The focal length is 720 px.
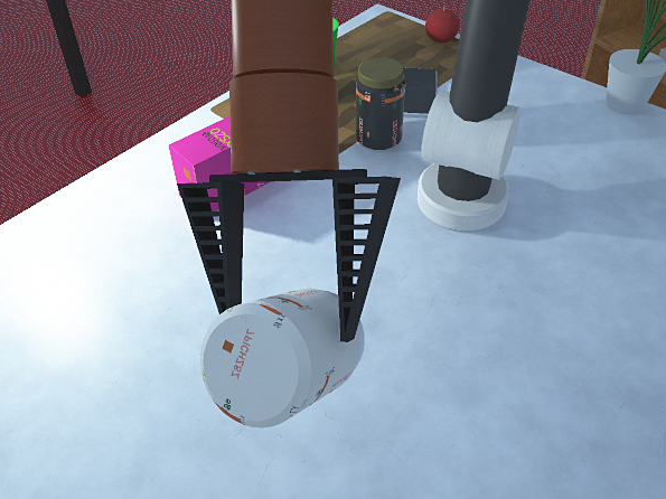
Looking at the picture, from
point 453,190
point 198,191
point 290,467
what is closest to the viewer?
point 198,191

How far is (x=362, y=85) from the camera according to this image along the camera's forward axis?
1064mm

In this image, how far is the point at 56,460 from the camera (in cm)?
76.3

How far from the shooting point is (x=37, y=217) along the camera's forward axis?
1035mm

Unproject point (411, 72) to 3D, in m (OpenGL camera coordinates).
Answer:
(0.140, 0.317, -1.279)

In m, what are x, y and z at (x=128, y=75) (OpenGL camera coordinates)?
(-0.774, 0.658, -2.700)

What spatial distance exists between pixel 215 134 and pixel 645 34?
68.7 cm

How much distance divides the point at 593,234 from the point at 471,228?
168 mm

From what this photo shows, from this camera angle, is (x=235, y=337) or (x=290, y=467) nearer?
(x=235, y=337)

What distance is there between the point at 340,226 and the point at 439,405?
0.40 meters

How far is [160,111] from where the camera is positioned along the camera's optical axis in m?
2.53

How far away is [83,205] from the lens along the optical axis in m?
1.05

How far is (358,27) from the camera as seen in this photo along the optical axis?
1415 millimetres

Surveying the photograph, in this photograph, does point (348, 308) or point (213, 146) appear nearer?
point (348, 308)

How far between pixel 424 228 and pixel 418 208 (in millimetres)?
43

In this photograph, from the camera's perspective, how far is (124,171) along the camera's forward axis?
110.7 cm

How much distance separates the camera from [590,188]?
106.1cm
